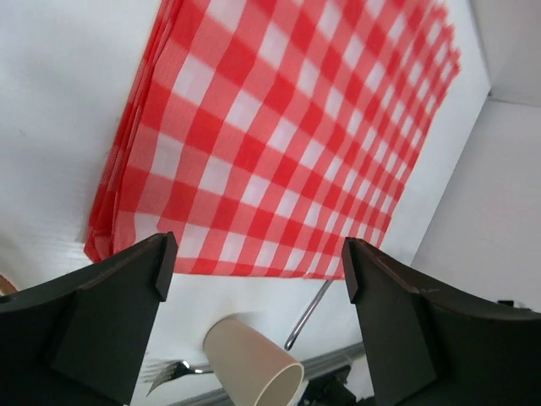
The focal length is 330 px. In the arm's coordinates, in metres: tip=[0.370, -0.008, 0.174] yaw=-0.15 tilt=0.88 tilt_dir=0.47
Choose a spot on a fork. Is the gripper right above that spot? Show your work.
Fork: pixel (172, 371)
Spot straight below the gripper: (131, 173)
Error right in the picture ≈ 0.018 m
Error up in the picture ≈ -0.246 m
Picture right, in the arm's axes = (cos(yaw), sin(yaw)) = (cos(-0.15), sin(-0.15)) = (0.989, -0.149)
Picture up, in the arm's axes = (-sin(yaw), cos(yaw)) = (0.149, 0.989)
Move = error right × picture right + error up × picture up = 0.018 × (0.989, -0.149) + (-0.246) × (0.149, 0.989) = (-0.019, -0.246) m
New position = tip + move = (0.370, -0.008) + (-0.019, -0.246) = (0.351, -0.254) m
Length of the move = √((-0.019)² + (-0.246)²) = 0.247 m
Lined up (within 0.02 m)? 0.247 ≥ 0.02, so no
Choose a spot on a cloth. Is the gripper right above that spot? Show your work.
Cloth: pixel (276, 120)
Spot straight below the gripper: (131, 173)
Error right in the picture ≈ 0.154 m
Error up in the picture ≈ 0.019 m
Picture right, in the arm's axes = (cos(yaw), sin(yaw)) = (cos(-0.15), sin(-0.15)) = (0.989, -0.149)
Picture up, in the arm's axes = (-sin(yaw), cos(yaw)) = (0.149, 0.989)
Move = error right × picture right + error up × picture up = 0.154 × (0.989, -0.149) + 0.019 × (0.149, 0.989) = (0.155, -0.004) m
New position = tip + move = (0.370, -0.008) + (0.155, -0.004) = (0.525, -0.012) m
Length of the move = √(0.155² + (-0.004)²) = 0.155 m
Lined up (within 0.02 m)? 0.155 ≥ 0.02, so no
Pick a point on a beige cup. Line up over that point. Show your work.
Beige cup: pixel (258, 374)
Spot straight below the gripper: (131, 173)
Error right in the picture ≈ 0.069 m
Error up in the picture ≈ -0.213 m
Picture right, in the arm's axes = (cos(yaw), sin(yaw)) = (cos(-0.15), sin(-0.15)) = (0.989, -0.149)
Picture up, in the arm's axes = (-sin(yaw), cos(yaw)) = (0.149, 0.989)
Move = error right × picture right + error up × picture up = 0.069 × (0.989, -0.149) + (-0.213) × (0.149, 0.989) = (0.037, -0.221) m
New position = tip + move = (0.370, -0.008) + (0.037, -0.221) = (0.407, -0.229) m
Length of the move = √(0.037² + (-0.221)²) = 0.224 m
Lined up already (within 0.02 m)? 0.224 ≥ 0.02, so no
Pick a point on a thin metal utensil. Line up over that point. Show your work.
Thin metal utensil: pixel (292, 338)
Spot straight below the gripper: (131, 173)
Error right in the picture ≈ 0.224 m
Error up in the picture ≈ -0.343 m
Picture right, in the arm's axes = (cos(yaw), sin(yaw)) = (cos(-0.15), sin(-0.15)) = (0.989, -0.149)
Picture up, in the arm's axes = (-sin(yaw), cos(yaw)) = (0.149, 0.989)
Move = error right × picture right + error up × picture up = 0.224 × (0.989, -0.149) + (-0.343) × (0.149, 0.989) = (0.170, -0.373) m
New position = tip + move = (0.370, -0.008) + (0.170, -0.373) = (0.540, -0.381) m
Length of the move = √(0.170² + (-0.373)²) = 0.410 m
Lined up already (within 0.02 m)? 0.410 ≥ 0.02, so no
